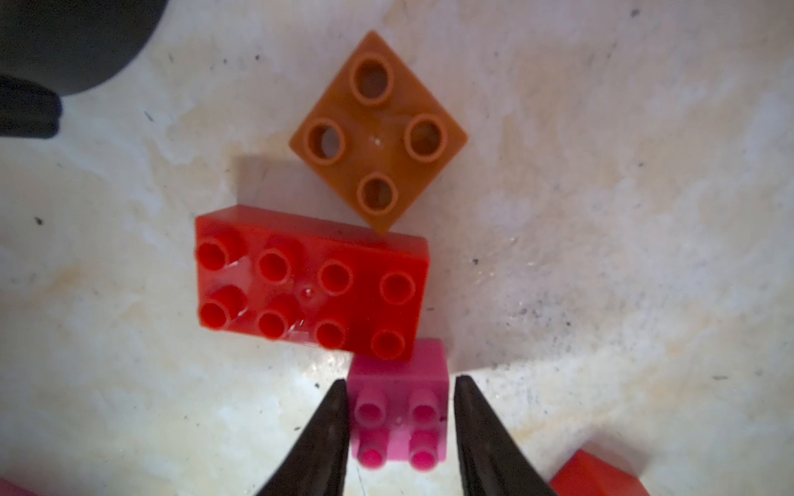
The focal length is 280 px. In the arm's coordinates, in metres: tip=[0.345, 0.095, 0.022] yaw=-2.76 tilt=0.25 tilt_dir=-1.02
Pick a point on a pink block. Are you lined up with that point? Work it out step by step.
Pink block: at (399, 412)
Where the gripper would land: (400, 403)
Offset right in the picture ≈ 0.001 m
Offset up in the picture ≈ 0.005 m, ignoring height (the point only appears below the landing spot because of the viewpoint)
Picture right, in the arm's axes = (cos(yaw), sin(yaw)) = (cos(-2.76), sin(-2.76)) = (-0.928, -0.372)
Picture up, in the arm's axes = (-sin(yaw), cos(yaw)) = (0.372, -0.928)
Move = offset right × picture right + offset up × picture up = 0.001 × (-0.928, -0.372) + 0.005 × (0.372, -0.928) = (0.001, -0.005) m
Goal = tip + move = (0.345, 0.095) + (0.001, -0.005) = (0.346, 0.090) m
Length of the move = √(0.001² + (-0.005)²) = 0.005 m
Lined up (within 0.02 m)? 0.005 < 0.02, so yes
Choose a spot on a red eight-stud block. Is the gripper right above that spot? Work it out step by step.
Red eight-stud block: at (309, 283)
Where the gripper would land: (400, 403)
Offset right in the picture ≈ -0.025 m
Offset up in the picture ≈ 0.043 m
Picture right, in the arm's axes = (cos(yaw), sin(yaw)) = (cos(-2.76), sin(-2.76)) = (-0.928, -0.372)
Picture up, in the arm's axes = (-sin(yaw), cos(yaw)) = (0.372, -0.928)
Move = offset right × picture right + offset up × picture up = -0.025 × (-0.928, -0.372) + 0.043 × (0.372, -0.928) = (0.039, -0.031) m
Goal = tip + move = (0.345, 0.095) + (0.039, -0.031) = (0.384, 0.064) m
Length of the move = √(0.039² + (-0.031)²) = 0.050 m
Lined up (within 0.02 m)? 0.050 ≥ 0.02, so no
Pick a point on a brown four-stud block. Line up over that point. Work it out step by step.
Brown four-stud block: at (378, 128)
Where the gripper would land: (400, 403)
Offset right in the picture ≈ -0.005 m
Offset up in the picture ≈ 0.081 m
Picture right, in the arm's axes = (cos(yaw), sin(yaw)) = (cos(-2.76), sin(-2.76)) = (-0.928, -0.372)
Picture up, in the arm's axes = (-sin(yaw), cos(yaw)) = (0.372, -0.928)
Move = offset right × picture right + offset up × picture up = -0.005 × (-0.928, -0.372) + 0.081 × (0.372, -0.928) = (0.035, -0.073) m
Goal = tip + move = (0.345, 0.095) + (0.035, -0.073) = (0.380, 0.022) m
Length of the move = √(0.035² + (-0.073)²) = 0.081 m
Lined up before the move (within 0.02 m)? 0.081 ≥ 0.02, so no
